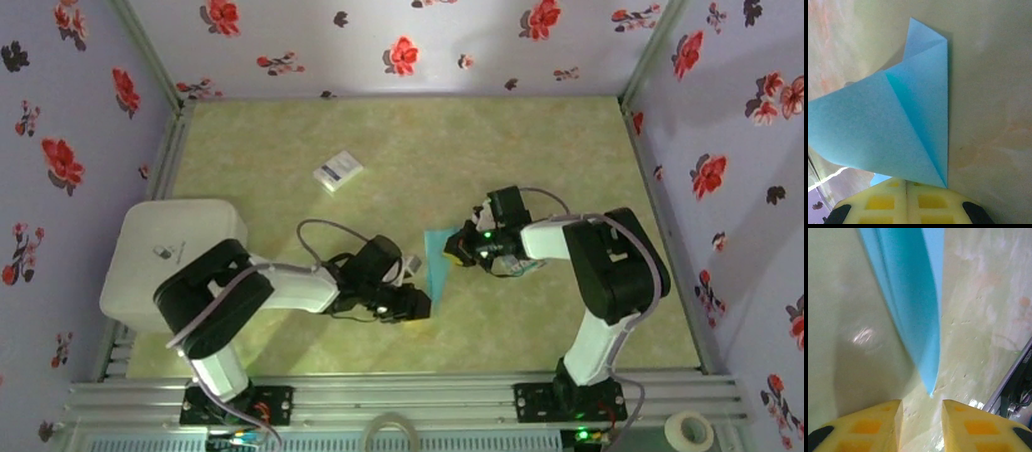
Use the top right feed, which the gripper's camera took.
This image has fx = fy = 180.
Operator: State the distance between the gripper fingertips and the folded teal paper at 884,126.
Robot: Around 41 mm, I'd say.
